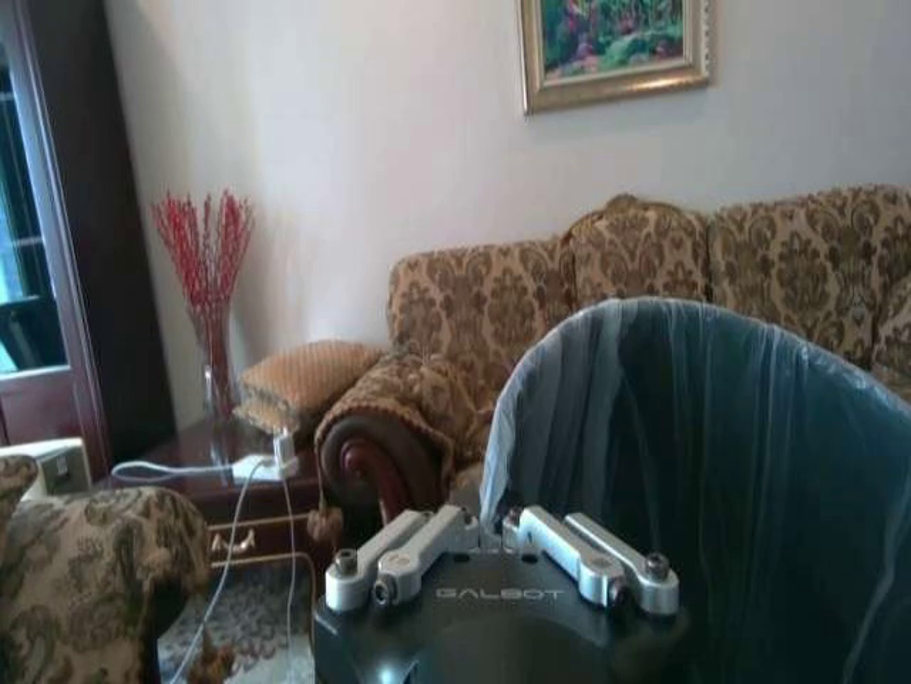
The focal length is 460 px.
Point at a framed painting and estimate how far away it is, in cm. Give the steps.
Pixel: (590, 50)
Edges: (523, 57), (709, 57)
Size in the image = 709 - 523 = 186 px
Physical size ~ 79.3 cm
Distance from the camera = focal length * physical size / size in the image = 460 * 79.3 / 186 = 196.1 cm
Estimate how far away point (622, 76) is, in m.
2.000
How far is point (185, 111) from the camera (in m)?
2.072
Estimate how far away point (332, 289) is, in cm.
213.2
